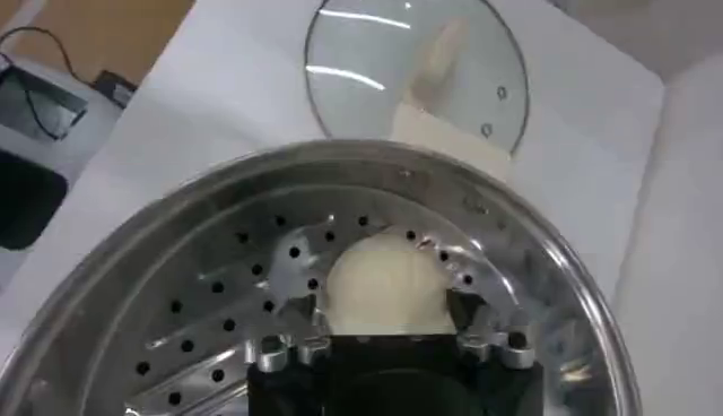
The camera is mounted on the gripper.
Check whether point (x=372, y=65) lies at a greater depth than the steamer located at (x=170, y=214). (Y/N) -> Y
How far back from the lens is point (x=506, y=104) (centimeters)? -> 44.7 centimeters
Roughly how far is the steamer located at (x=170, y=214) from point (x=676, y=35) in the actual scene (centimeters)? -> 77.4 centimeters
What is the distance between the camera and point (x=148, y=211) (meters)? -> 0.145 meters
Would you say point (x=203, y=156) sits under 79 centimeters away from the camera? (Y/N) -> Y
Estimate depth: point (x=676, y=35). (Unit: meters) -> 0.581 meters
